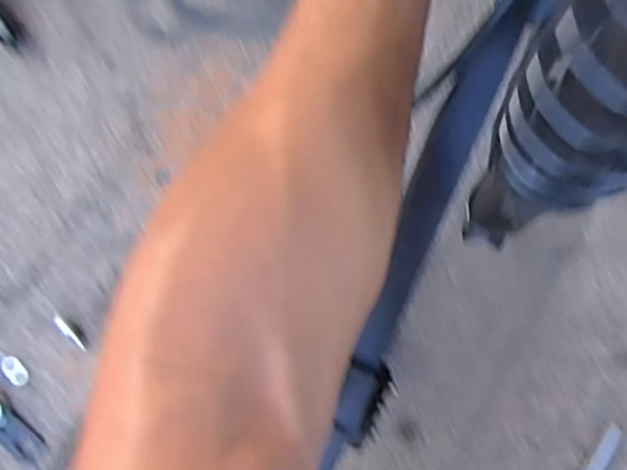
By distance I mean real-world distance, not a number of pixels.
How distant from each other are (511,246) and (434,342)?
11.1 cm

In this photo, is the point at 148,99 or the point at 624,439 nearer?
the point at 624,439

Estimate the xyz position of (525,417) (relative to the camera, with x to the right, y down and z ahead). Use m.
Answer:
(0.182, 0.157, 0.542)

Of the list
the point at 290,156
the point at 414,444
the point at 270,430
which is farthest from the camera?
the point at 414,444

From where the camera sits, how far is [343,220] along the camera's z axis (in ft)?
0.723

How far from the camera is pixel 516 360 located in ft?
1.813

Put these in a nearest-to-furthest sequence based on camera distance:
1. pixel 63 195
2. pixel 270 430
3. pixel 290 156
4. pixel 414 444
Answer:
1. pixel 270 430
2. pixel 290 156
3. pixel 414 444
4. pixel 63 195

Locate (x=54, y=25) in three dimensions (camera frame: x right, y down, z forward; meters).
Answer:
(-0.257, -0.209, 0.624)

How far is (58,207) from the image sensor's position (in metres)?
0.588

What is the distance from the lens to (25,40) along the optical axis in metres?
0.620

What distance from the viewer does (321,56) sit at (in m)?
0.239

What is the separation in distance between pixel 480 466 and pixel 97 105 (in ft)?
1.584

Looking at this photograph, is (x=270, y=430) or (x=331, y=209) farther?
(x=331, y=209)

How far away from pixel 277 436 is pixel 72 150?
0.493 metres

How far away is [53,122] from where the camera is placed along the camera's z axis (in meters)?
0.607

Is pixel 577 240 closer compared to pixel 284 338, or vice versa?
pixel 284 338

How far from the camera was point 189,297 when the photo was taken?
193mm

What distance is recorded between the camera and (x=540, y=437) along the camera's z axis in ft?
1.770

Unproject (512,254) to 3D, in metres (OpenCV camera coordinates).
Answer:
(0.179, 0.017, 0.565)

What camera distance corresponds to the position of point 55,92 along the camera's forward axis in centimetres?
61.2

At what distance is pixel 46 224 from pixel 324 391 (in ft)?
1.499

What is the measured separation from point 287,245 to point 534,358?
1.362ft

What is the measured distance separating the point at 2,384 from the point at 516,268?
0.462 m
